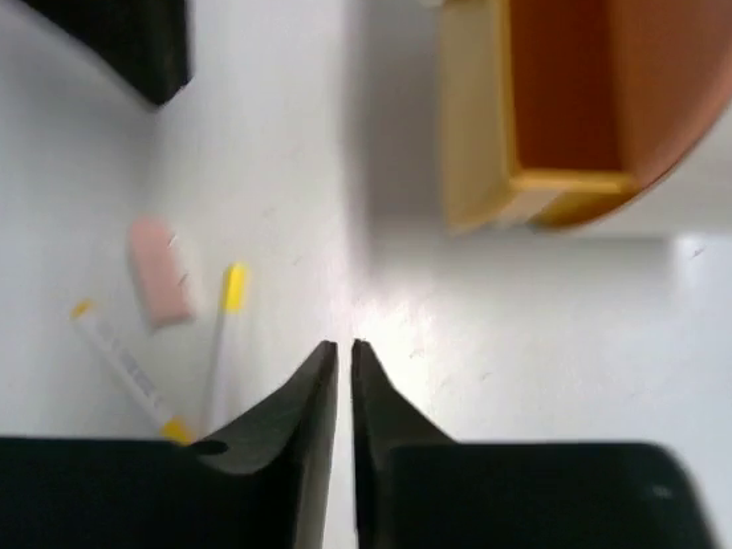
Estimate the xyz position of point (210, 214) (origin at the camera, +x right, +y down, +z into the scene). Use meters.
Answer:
(-0.106, -0.041, 0.355)

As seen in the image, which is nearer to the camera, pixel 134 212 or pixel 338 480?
pixel 338 480

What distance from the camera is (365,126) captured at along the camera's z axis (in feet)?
1.25

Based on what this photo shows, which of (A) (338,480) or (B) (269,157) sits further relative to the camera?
(B) (269,157)

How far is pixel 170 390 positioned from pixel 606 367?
31.0cm

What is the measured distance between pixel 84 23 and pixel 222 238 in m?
0.18

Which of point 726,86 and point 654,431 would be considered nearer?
point 726,86

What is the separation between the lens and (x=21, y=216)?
33.6cm

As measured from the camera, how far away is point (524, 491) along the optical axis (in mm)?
32

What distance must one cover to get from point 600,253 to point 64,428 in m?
0.39

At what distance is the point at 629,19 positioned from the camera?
201mm

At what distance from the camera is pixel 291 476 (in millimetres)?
53

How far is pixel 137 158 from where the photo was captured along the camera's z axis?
35.4 centimetres

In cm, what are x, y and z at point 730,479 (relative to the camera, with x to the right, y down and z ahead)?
(27.7, 15.6, 38.4)

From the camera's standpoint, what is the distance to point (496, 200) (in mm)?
214

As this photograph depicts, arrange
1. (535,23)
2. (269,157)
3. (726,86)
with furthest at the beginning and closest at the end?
(269,157)
(535,23)
(726,86)

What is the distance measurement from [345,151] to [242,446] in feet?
1.06

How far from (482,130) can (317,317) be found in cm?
18.3

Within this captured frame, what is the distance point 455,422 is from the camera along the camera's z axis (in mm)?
359

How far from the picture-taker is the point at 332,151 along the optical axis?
0.38m

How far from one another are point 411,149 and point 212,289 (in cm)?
17.4

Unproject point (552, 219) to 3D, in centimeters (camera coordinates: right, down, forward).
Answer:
(8.9, -2.6, 24.8)

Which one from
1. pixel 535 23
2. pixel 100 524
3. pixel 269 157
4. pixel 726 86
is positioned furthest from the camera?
pixel 269 157
